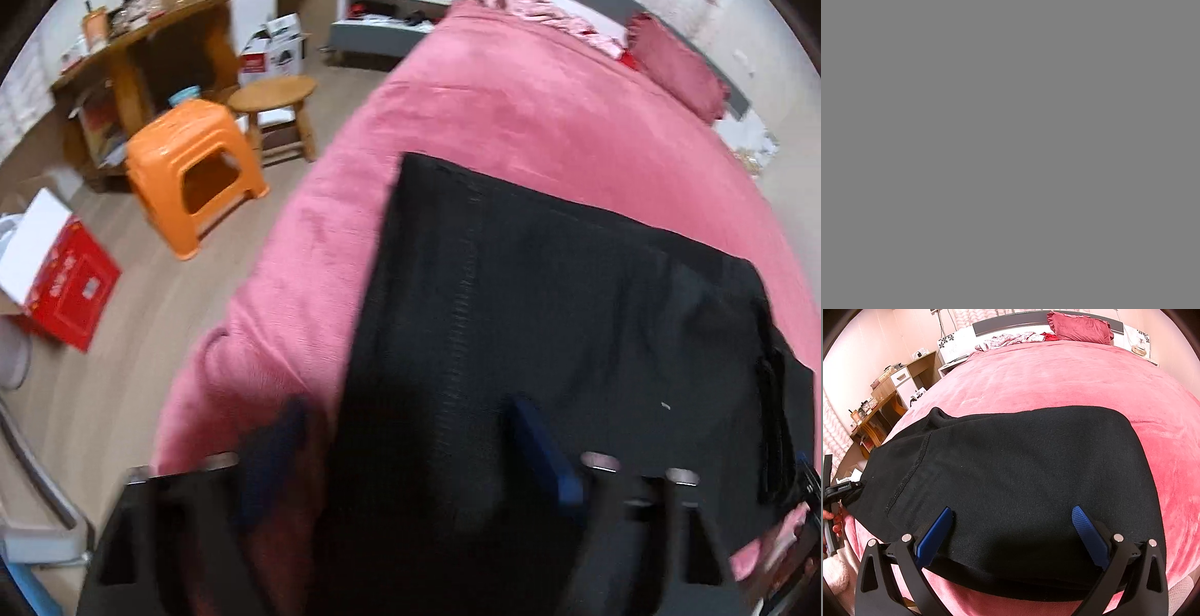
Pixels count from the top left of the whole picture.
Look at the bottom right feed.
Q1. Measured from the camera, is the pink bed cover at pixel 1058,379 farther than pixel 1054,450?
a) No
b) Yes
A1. b)

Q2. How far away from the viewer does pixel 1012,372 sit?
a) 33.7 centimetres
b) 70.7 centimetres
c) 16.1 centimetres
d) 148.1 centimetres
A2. a)

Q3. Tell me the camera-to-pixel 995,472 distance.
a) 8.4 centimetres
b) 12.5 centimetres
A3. b)

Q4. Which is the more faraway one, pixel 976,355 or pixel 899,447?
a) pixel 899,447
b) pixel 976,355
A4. b)

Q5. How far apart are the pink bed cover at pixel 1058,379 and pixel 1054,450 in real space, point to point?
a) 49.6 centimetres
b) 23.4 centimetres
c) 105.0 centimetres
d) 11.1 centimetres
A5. b)

